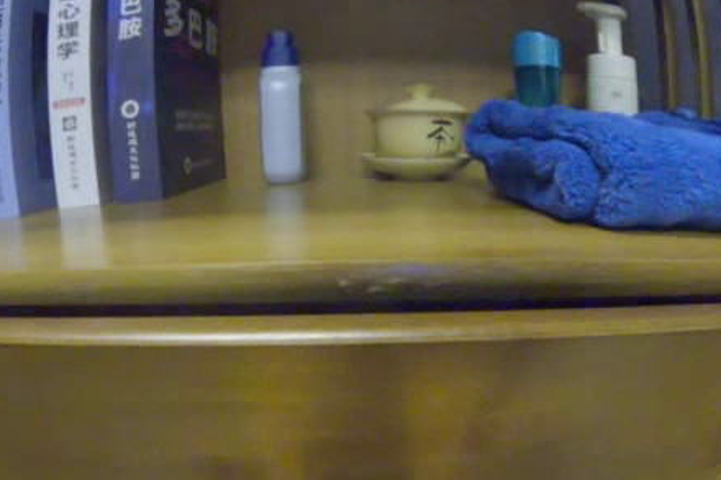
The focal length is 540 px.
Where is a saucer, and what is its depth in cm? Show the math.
Position in the image: (403, 167)
Endpoints: (367, 165), (459, 167)
Size in pixels = √((459 - 367)² + (167 - 165)²) = 92 px
True size ≈ 7.1 cm
Distance from the camera = focal length · true size / size in pixels = 540 · 7.1 / 92 = 41.7 cm
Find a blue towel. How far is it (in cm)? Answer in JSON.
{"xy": [657, 167], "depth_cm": 18.8}
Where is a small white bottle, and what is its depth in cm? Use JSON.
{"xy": [279, 53], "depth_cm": 37.0}
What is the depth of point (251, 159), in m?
0.488
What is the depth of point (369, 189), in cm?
35.1
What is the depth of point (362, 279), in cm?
15.5
